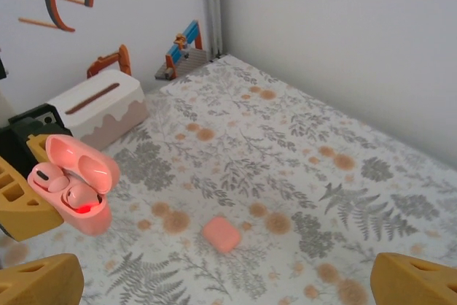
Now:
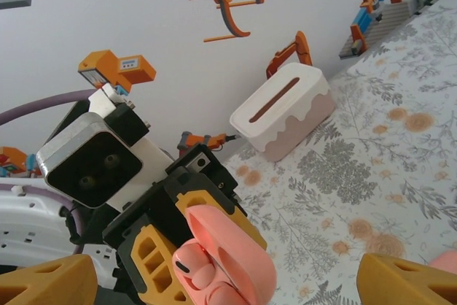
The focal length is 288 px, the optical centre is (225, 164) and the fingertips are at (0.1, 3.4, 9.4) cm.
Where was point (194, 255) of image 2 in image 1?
[53, 168]
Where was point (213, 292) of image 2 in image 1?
[71, 188]
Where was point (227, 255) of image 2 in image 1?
[87, 162]
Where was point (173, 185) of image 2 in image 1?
[23, 128]
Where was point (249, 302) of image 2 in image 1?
[99, 191]
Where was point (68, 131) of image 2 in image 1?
out of view
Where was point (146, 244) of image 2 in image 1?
out of view
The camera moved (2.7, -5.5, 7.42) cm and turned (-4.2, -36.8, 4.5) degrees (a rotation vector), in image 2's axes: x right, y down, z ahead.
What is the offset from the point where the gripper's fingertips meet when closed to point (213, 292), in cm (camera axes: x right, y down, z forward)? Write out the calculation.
In image 1: (71, 188)
Lens distortion: small
With the camera's turn undone = (71, 188) rotated by (4.2, 36.8, -4.5) degrees = (270, 168)
Parallax in y = 168 - 292 = -124 px
Pixels from centre = 168 - 164 = 4 px
Depth = (focal length * move down - pixels from centre * move ahead) / parallax = (288 * (-5.5) - 4 * 7.42) / (-124) = (-1584 - 29.68) / (-124) = -1613.68 / (-124) = 13.0 cm
Right of the camera = (x - centre x) * depth / focal length = (213 - 225) * 13.0 / 288 = -0.5 cm
Down from the camera = (y - centre y) * depth / focal length = (292 - 164) * 13.0 / 288 = 5.8 cm
From the fingertips = (right, down, depth) - fingertips = (-0.5, 5.8, 13.0) - (0.1, 3.4, 9.4) = (-0.6, 2.4, 3.6) cm
Between the fingers? no
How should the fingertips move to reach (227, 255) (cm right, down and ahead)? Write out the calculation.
In image 1: (87, 162)
Lens distortion: small
With the camera's turn undone = (87, 162) rotated by (4.2, 36.8, -4.5) degrees = (281, 144)
Parallax in y = 144 - 255 = -111 px
Pixels from centre = 144 - 164 = -20 px
Depth = (focal length * move down - pixels from centre * move ahead) / parallax = (288 * (-5.5) - (-20) * 7.42) / (-111) = (-1584 - (-148.4)) / (-111) = -1435.6 / (-111) = 12.9 cm
Right of the camera = (x - centre x) * depth / focal length = (227 - 225) * 12.9 / 288 = 0.1 cm
Down from the camera = (y - centre y) * depth / focal length = (255 - 164) * 12.9 / 288 = 4.1 cm
From the fingertips = (right, down, depth) - fingertips = (0.1, 4.1, 12.9) - (0.1, 3.4, 9.4) = (0.0, 0.7, 3.5) cm
Between the fingers? no
